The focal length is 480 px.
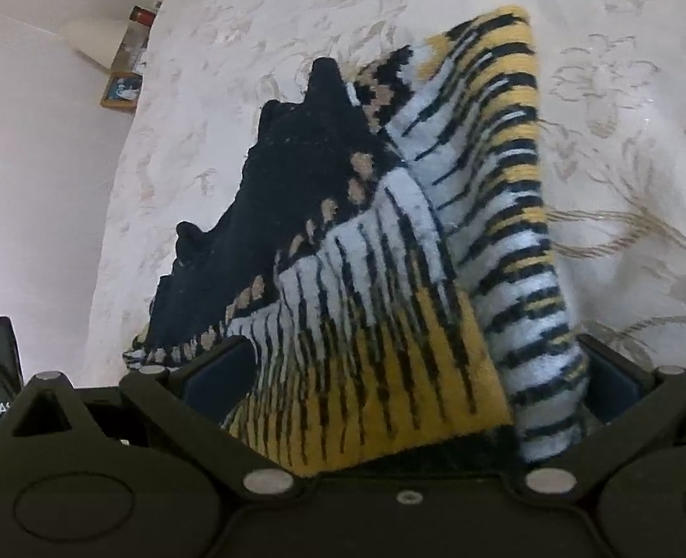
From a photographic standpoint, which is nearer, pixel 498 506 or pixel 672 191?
pixel 498 506

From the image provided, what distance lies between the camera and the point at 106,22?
4.286 feet

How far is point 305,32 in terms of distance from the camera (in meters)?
0.304

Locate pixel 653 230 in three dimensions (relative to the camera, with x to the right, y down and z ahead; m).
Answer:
(0.077, -0.011, 0.101)

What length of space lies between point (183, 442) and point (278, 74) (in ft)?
1.041

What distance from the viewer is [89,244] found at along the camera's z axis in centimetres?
148.9

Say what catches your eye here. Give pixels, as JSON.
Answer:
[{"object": "sweater", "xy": [406, 259]}]

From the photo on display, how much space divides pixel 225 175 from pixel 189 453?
14.19 inches

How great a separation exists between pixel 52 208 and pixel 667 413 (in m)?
1.718

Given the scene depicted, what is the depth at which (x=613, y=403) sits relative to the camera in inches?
3.74

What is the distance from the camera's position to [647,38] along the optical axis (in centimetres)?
10.0

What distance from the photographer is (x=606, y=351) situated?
105 millimetres

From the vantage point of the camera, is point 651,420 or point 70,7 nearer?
point 651,420

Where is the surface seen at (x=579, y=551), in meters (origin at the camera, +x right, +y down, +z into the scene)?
(0.025, 0.032, 0.043)

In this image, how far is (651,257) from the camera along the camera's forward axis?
0.101 m

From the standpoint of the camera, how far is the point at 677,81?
0.306 feet

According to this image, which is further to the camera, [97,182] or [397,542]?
[97,182]
